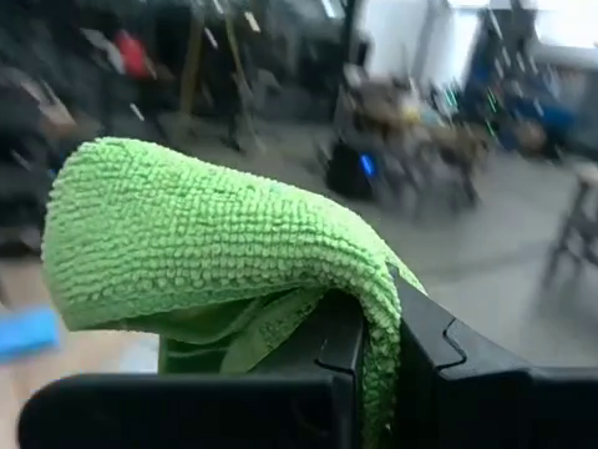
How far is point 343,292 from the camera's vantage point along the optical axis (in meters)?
0.09

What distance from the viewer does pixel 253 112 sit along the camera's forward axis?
5.18 meters

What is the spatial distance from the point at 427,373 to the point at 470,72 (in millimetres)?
5353

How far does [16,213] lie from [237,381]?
533 millimetres

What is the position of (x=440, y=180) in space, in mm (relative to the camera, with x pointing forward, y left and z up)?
(3652, -1311, 410)

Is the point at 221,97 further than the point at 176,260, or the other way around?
the point at 221,97

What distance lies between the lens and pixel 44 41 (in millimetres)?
3784

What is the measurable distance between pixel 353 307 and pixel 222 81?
510.9cm

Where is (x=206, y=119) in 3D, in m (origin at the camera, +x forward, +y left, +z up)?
(4.872, 1.077, 1.237)

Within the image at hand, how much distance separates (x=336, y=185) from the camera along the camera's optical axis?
13.022ft

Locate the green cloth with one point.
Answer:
[315, 287]

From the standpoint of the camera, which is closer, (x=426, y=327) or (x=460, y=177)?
(x=426, y=327)

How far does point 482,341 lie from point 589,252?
3.58 meters

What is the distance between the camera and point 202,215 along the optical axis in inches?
3.50

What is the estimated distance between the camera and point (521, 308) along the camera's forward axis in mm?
2304

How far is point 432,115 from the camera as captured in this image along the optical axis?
3.67 meters

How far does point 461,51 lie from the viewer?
15.019 feet

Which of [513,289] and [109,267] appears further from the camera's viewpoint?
[513,289]
